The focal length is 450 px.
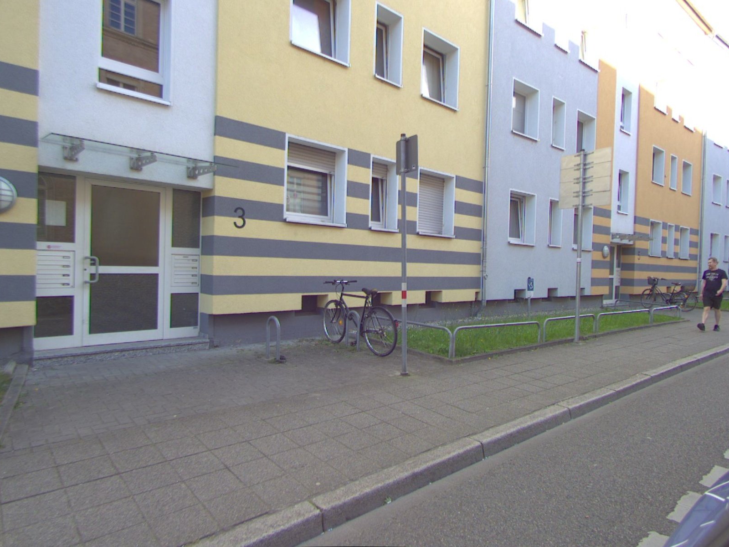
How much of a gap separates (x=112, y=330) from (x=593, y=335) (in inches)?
338

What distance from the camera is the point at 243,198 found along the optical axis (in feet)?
22.0

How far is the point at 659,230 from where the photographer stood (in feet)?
60.6

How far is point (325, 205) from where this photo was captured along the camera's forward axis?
844cm

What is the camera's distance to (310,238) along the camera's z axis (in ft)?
25.1

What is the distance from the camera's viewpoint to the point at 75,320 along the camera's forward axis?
569 centimetres

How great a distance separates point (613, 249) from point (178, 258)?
15.4 metres

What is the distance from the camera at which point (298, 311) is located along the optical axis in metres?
7.85

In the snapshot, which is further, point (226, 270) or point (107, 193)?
point (107, 193)

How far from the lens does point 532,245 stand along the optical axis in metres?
12.3

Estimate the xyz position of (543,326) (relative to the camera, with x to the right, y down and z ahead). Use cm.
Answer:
(386, 109, 985)

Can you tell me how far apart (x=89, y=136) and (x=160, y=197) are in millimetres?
1192

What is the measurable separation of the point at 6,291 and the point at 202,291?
2411mm

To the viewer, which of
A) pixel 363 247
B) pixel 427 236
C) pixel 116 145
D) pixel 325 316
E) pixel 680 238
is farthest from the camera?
pixel 680 238

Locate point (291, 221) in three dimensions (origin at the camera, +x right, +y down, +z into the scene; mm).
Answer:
(-1200, -810, 7346)

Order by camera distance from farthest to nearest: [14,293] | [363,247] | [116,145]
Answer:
[363,247] → [116,145] → [14,293]

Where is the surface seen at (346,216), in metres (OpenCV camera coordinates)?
(-0.33, -0.99, 8.12)

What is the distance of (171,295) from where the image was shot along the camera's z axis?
21.4ft

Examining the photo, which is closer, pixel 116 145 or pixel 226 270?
pixel 116 145

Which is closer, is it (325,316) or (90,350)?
(90,350)

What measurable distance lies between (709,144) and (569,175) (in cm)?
1772

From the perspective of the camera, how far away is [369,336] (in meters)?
6.91

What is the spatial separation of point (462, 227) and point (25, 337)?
27.3 feet
